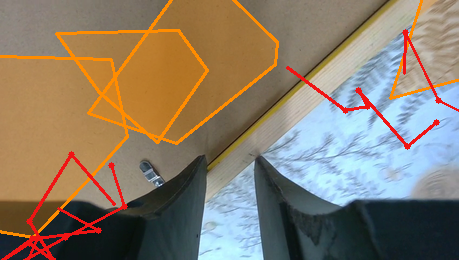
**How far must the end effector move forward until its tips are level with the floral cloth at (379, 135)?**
0.9in

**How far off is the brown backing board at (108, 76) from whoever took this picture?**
5.6in

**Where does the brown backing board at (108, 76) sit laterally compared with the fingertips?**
2.9in left

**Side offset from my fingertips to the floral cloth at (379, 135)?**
4.2in right

